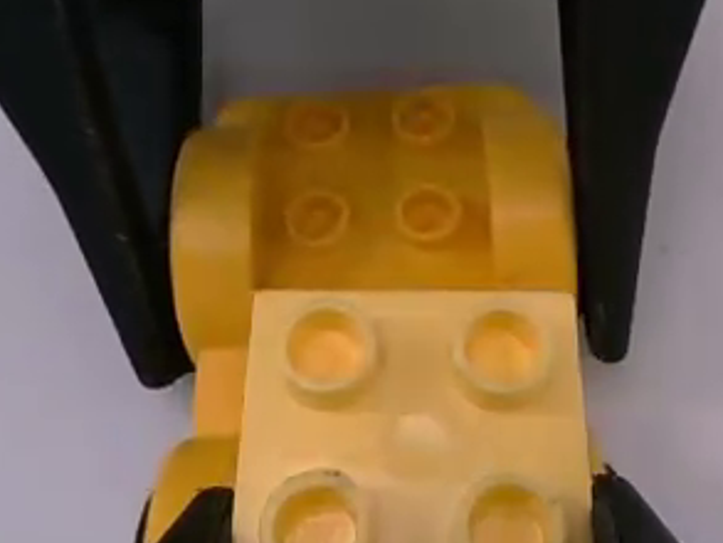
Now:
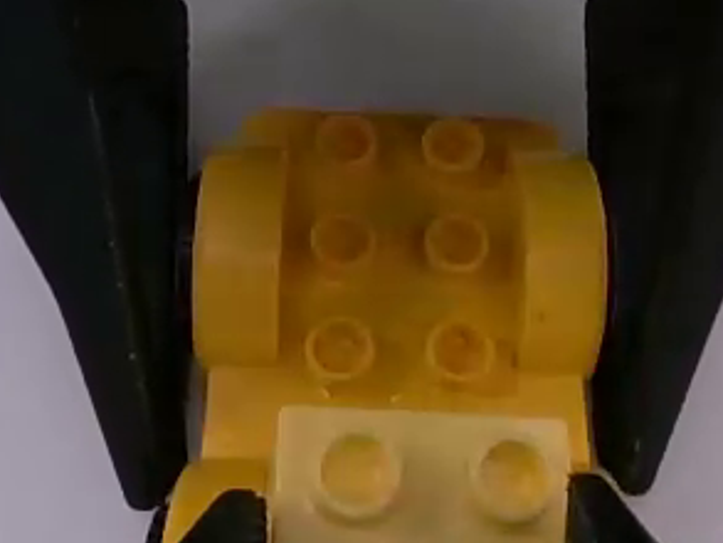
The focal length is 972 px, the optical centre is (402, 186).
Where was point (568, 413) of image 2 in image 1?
[551, 281]
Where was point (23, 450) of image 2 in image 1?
[82, 371]
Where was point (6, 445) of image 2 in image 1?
[67, 368]
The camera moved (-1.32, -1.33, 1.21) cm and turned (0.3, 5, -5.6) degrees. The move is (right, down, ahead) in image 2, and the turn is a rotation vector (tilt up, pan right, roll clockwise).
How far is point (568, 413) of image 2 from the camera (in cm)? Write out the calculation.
Match in image 1: (551, 281)
Lens distortion: small
Without the rotation = (551, 281) rotated by (-0.3, -5, 5.6) degrees = (455, 295)
Disparity in y = 295 - 413 = -118 px
Pixels from centre = 295 - 186 = 109 px
Depth = (focal length * move down - pixels from centre * move ahead) / disparity = (972 * (-1.33) - 109 * 1.21) / (-118) = (-1292.76 - 131.89) / (-118) = -1424.65 / (-118) = 12.1 cm
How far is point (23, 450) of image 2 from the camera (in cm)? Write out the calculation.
Match in image 1: (82, 371)
Lens distortion: small
Without the rotation = (82, 371) rotated by (-0.3, -5, 5.6) degrees = (-33, 345)
Disparity in y = 345 - 450 = -105 px
Pixels from centre = 345 - 186 = 159 px
Depth = (focal length * move down - pixels from centre * move ahead) / disparity = (972 * (-1.33) - 159 * 1.21) / (-105) = (-1292.76 - 192.39) / (-105) = -1485.15 / (-105) = 14.1 cm
